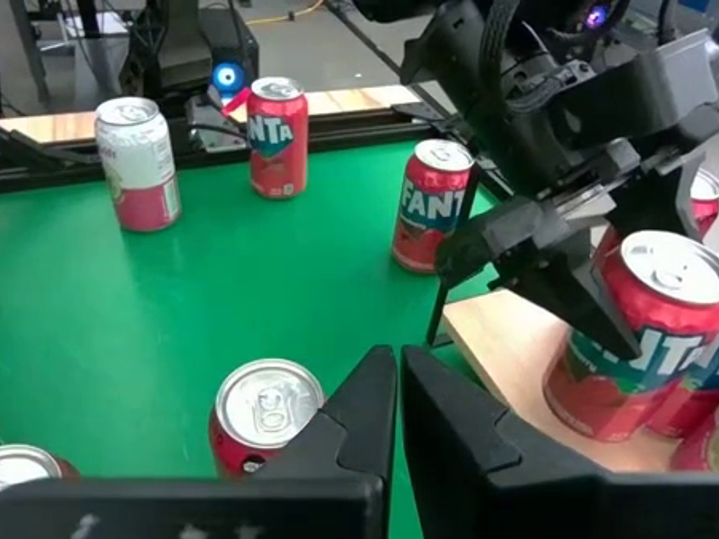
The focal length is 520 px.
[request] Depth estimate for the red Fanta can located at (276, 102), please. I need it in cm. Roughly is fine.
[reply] 53 cm
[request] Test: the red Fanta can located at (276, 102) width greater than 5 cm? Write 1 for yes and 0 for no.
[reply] 1
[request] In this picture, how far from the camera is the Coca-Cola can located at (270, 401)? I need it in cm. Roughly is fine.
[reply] 26 cm
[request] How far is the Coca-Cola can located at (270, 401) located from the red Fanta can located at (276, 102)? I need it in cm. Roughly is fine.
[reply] 36 cm
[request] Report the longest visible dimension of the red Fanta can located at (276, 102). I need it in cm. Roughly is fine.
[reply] 13 cm
